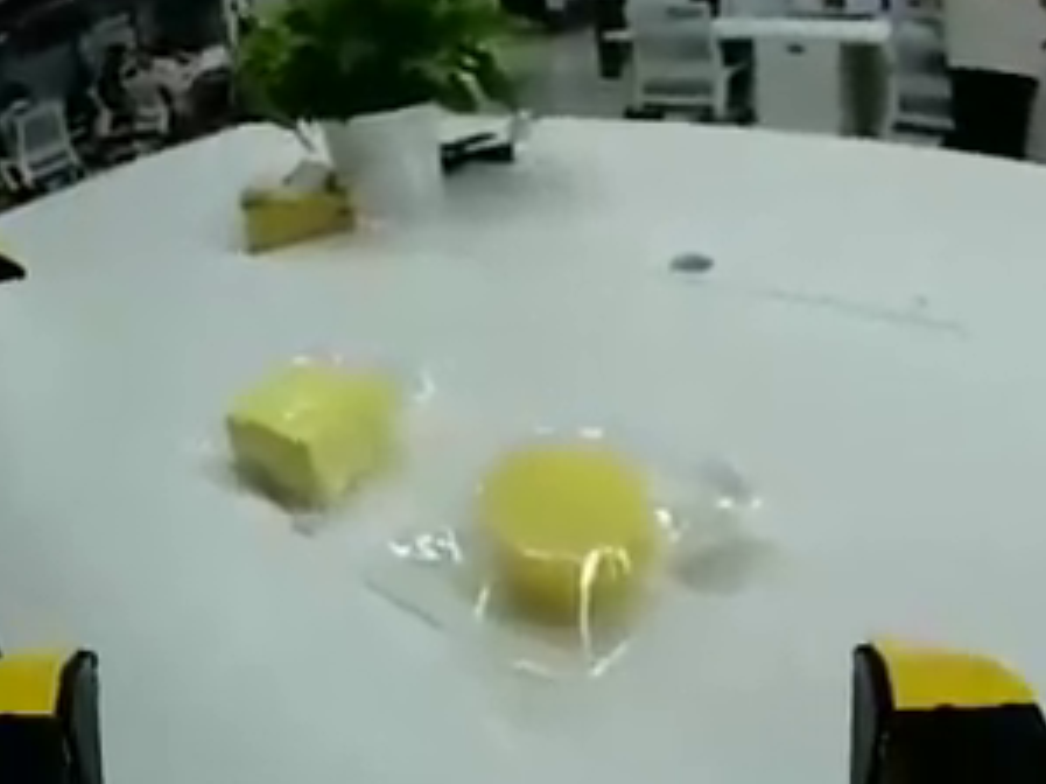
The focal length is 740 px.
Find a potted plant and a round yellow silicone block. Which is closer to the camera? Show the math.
Potted plant: pixel (383, 47), depth ≈ 81.5 cm
Round yellow silicone block: pixel (571, 523), depth ≈ 31.2 cm
Compare the depths: 31.2 < 81.5
Closer: round yellow silicone block
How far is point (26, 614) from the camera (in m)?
0.334
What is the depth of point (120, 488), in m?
0.438
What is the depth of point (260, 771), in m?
0.246
